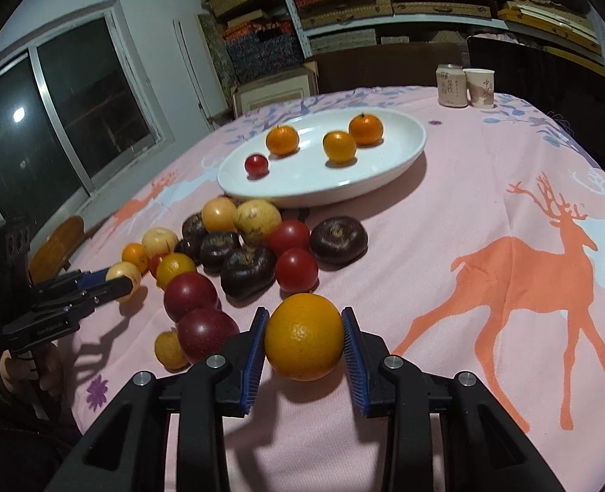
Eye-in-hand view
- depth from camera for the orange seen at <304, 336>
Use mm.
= 95
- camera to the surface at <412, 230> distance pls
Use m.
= 0.183
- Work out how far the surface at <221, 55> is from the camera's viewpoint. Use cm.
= 137.4
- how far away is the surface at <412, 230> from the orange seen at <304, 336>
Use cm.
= 13.1
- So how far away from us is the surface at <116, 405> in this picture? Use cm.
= 4.7
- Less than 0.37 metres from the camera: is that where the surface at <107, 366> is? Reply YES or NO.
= YES
